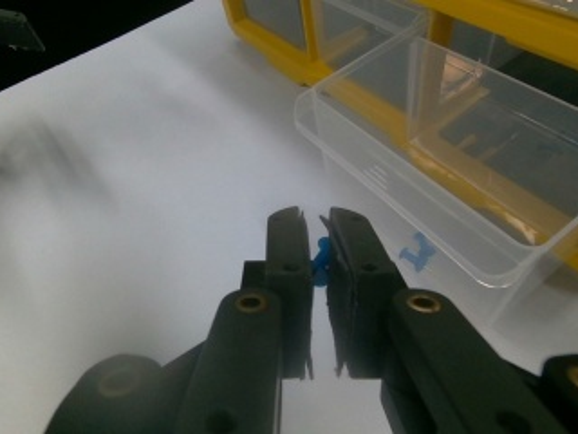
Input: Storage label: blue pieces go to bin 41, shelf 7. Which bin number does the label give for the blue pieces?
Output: Bin 41.
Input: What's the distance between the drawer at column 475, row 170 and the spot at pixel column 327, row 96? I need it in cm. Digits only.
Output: 10.2
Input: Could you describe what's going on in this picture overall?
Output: A dark two-fingered gripper holds a small blue object over a white surface. Beside it is a yellow-framed storage unit with a clear plastic drawer sticking out, and another small blue piece is visible through the plastic.
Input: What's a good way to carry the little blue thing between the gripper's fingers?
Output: Keep a gentle, steady pinch on it.
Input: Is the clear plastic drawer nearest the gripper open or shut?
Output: It is pulled open.
